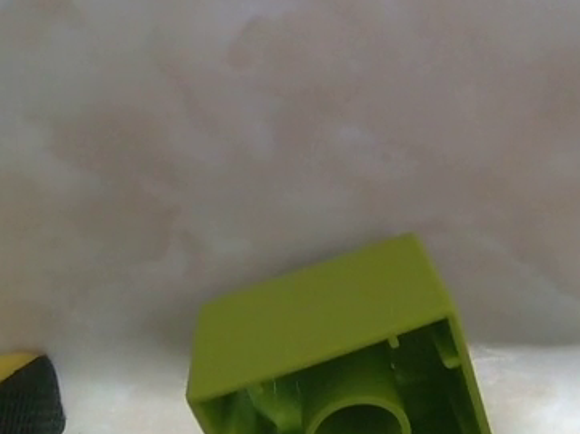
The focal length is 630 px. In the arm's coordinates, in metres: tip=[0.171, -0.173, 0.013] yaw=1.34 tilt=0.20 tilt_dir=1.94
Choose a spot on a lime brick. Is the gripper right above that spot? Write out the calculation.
Lime brick: pixel (314, 319)
Going straight down, the gripper lands at: (340, 385)
Error right in the image ≈ -0.005 m
Error up in the image ≈ 0.020 m
Image right, in the arm's axes = (cos(yaw), sin(yaw)) = (cos(1.34), sin(1.34)) = (0.229, 0.973)
Image up, in the arm's axes = (-sin(yaw), cos(yaw)) = (-0.973, 0.229)
Move = error right × image right + error up × image up = -0.005 × (0.229, 0.973) + 0.020 × (-0.973, 0.229) = (-0.021, 0.000) m
Target = tip + move = (0.171, -0.173) + (-0.021, 0.000) = (0.150, -0.173) m
Distance to move = √((-0.021)² + 0.000²) = 0.021 m
Lined up (within 0.02 m)? 0.021 ≥ 0.02, so no
